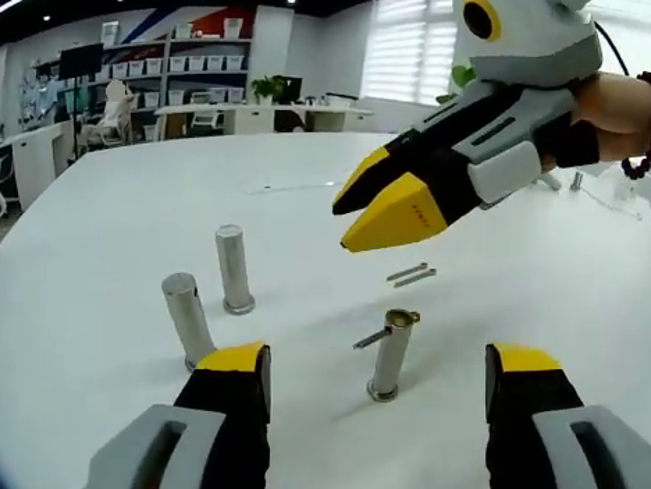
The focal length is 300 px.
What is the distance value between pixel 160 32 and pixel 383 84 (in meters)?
4.031

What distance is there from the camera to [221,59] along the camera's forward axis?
160.61 inches

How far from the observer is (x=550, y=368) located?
0.235 feet

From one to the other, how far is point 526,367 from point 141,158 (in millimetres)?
818

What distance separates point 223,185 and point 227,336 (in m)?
0.333

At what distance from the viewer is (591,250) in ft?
1.097

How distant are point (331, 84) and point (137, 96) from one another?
3493 millimetres

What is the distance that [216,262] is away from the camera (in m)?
0.272

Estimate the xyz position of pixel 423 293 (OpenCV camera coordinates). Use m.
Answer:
(0.086, 0.044, 0.249)

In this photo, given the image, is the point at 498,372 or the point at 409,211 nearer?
the point at 498,372

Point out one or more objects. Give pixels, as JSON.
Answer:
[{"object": "thin cotter pin", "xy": [372, 337]}]

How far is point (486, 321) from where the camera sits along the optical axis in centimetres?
21.3

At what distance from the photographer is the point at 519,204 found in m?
0.511

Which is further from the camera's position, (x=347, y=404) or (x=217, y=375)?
(x=347, y=404)

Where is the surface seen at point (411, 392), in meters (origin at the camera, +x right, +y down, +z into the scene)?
(0.049, 0.092, 0.159)

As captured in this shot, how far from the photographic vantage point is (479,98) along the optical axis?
0.136 meters

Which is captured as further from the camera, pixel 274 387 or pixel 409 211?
pixel 274 387

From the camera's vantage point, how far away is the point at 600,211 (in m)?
0.551
